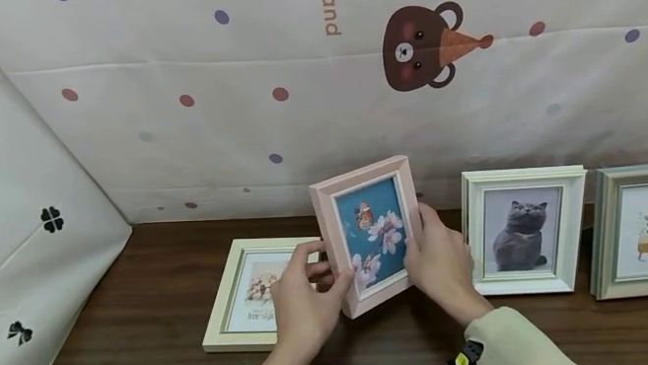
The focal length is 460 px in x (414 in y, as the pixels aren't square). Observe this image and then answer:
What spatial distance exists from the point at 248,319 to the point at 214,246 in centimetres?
18.4

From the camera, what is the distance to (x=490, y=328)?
457 mm

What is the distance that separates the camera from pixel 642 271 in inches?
23.67

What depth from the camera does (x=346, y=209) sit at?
0.569 meters

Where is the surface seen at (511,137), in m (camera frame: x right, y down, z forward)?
(0.259, -0.068, 0.615)

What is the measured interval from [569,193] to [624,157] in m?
0.171

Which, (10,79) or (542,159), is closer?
(10,79)

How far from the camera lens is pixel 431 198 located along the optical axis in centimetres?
73.4

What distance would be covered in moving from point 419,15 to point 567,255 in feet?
1.323

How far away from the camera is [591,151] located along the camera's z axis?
647 mm

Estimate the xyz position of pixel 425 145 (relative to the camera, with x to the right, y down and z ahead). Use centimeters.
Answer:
(14.2, -5.7, 62.8)

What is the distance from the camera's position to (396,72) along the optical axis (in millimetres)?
524

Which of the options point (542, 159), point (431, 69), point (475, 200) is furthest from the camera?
point (542, 159)

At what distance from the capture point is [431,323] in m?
0.616

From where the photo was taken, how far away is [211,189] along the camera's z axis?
2.426 feet

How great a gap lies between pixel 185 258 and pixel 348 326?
305 millimetres

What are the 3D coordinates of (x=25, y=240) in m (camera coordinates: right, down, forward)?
(-0.379, 0.080, 0.608)

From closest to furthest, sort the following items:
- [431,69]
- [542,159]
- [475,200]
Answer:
[431,69] < [475,200] < [542,159]

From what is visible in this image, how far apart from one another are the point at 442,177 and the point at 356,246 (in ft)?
0.688

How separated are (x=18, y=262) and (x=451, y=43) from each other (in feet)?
1.983

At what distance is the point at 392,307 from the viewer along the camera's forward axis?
0.637m

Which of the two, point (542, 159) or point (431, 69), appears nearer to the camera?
point (431, 69)
